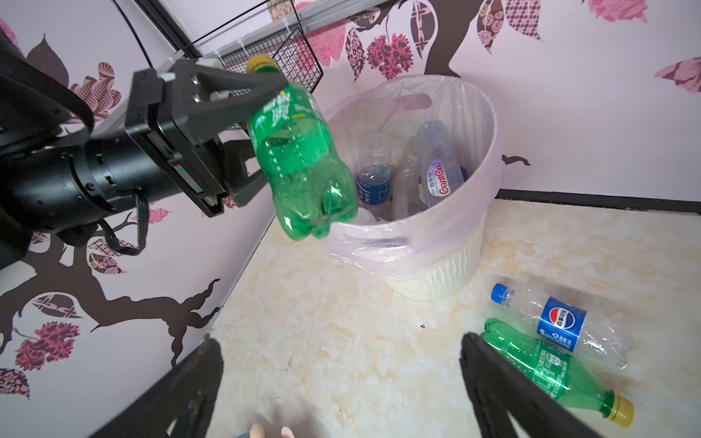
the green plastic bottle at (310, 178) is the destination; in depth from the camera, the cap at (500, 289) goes closer
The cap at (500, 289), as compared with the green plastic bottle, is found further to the right in the image.
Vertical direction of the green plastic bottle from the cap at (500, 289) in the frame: up
